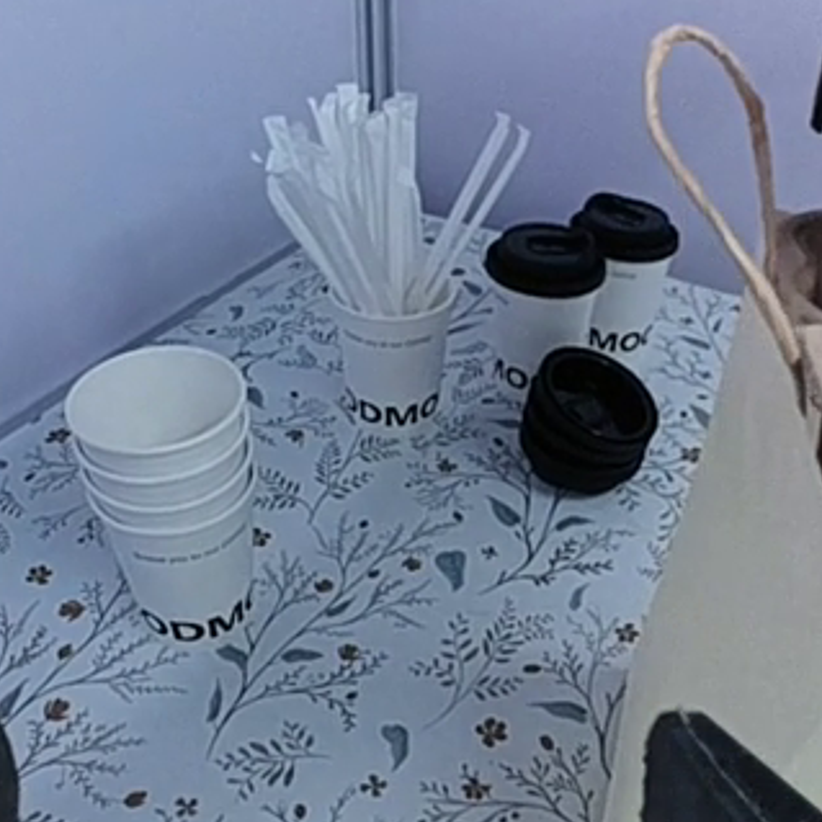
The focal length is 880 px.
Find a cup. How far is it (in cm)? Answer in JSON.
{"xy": [392, 354], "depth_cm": 58.3}
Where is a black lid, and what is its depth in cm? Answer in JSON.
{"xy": [542, 258], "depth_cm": 60.0}
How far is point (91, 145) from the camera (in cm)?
68.9
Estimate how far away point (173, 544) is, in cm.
41.0
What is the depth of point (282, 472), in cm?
60.3
